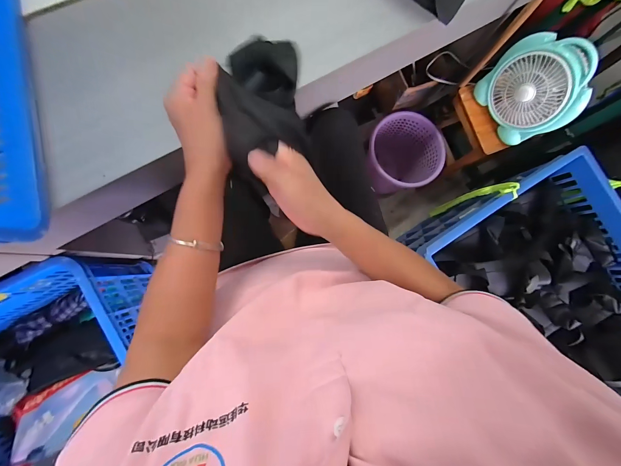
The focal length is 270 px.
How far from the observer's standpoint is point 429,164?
1.03 metres

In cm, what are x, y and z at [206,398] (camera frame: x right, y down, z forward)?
(-7.9, 12.6, 21.0)

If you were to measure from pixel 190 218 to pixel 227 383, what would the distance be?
183 mm

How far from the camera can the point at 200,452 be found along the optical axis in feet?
0.58

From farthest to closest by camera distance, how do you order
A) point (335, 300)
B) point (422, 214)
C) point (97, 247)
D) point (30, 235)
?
point (422, 214)
point (97, 247)
point (30, 235)
point (335, 300)

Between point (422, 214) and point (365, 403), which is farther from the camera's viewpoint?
point (422, 214)

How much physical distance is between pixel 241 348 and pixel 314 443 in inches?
3.91

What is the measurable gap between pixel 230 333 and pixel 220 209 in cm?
15.5

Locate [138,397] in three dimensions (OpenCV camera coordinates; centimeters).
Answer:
(-14.6, 14.0, 23.2)

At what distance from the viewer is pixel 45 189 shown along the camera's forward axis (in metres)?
0.38

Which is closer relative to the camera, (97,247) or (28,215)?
(28,215)

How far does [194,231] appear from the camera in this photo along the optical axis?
0.32 meters

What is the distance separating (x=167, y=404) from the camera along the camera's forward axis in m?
0.21

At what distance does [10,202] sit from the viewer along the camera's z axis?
363 millimetres

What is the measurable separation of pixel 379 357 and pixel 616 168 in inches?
42.81

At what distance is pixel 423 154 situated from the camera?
1.06 meters

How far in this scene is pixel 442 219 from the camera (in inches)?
42.19

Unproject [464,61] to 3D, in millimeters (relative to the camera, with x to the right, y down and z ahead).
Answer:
(508, -564, 902)

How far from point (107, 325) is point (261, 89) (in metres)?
0.51

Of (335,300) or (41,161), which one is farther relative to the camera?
(41,161)

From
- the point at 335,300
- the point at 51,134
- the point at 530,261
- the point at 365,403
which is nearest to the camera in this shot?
the point at 365,403

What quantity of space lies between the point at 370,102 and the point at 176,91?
0.87m

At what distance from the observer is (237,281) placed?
410 millimetres
